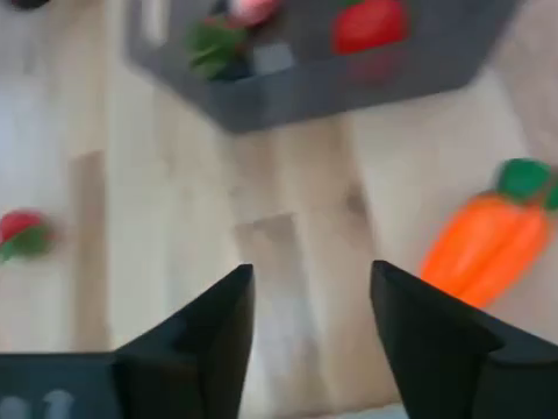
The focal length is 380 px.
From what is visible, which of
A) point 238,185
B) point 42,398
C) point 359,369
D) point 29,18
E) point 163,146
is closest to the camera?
point 42,398

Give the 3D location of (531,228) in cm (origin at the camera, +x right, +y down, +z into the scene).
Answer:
(11.1, 0.8, 16.5)

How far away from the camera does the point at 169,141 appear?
0.274 m

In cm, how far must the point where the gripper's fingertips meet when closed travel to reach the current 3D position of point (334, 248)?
11.2

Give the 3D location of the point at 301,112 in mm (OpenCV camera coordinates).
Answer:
(14, -61, 238)

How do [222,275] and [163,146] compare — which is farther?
[163,146]

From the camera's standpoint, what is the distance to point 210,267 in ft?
0.776

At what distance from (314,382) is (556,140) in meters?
0.185

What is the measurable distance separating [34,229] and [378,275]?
244 mm

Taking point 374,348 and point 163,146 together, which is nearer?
point 374,348

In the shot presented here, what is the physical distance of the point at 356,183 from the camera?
0.745 ft

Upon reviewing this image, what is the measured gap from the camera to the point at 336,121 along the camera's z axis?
0.242 metres

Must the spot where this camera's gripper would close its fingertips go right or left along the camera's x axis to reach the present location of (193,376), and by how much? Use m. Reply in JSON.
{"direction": "left", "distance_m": 0.022}

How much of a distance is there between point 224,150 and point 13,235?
15.3 centimetres

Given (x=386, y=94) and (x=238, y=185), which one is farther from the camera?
(x=238, y=185)

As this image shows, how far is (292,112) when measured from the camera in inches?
9.35

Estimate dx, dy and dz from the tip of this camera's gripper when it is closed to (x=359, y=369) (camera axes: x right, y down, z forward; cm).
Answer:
(3.3, 6.4, 8.8)

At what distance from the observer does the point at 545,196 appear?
16.9 cm

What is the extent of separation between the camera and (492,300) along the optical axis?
0.171 m

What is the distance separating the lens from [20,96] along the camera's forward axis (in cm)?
33.2

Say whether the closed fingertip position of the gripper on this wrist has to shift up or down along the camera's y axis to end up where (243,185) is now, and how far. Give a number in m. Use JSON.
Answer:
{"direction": "up", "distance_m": 0.036}

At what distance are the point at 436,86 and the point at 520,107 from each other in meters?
0.047

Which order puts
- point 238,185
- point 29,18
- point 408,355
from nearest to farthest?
point 408,355, point 238,185, point 29,18

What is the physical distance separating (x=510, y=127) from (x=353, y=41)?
10.2 centimetres

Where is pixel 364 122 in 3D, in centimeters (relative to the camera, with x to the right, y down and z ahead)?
(5.3, -5.4, 23.7)

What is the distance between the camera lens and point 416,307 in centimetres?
7.7
